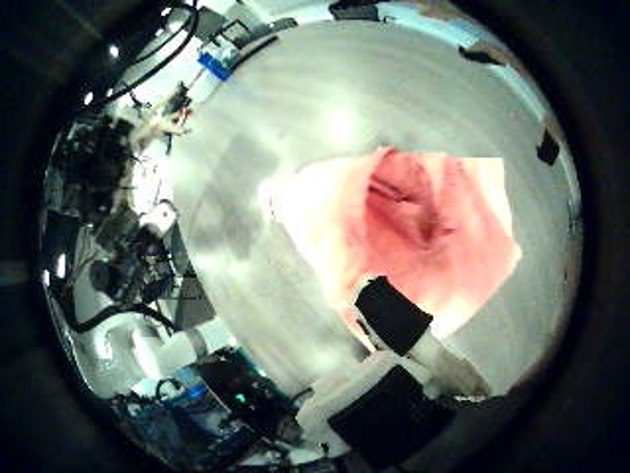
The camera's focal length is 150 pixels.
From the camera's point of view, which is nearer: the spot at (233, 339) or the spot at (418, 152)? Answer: The spot at (418, 152).
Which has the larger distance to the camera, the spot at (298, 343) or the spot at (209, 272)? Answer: The spot at (209, 272).
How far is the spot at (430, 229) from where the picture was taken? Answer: 139 millimeters.
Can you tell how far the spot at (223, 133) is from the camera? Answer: 361 millimeters.
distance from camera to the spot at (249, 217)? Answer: 281 millimeters.
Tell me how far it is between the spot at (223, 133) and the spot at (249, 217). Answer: 323 millimeters.
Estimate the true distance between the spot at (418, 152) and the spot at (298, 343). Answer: 364 millimeters.
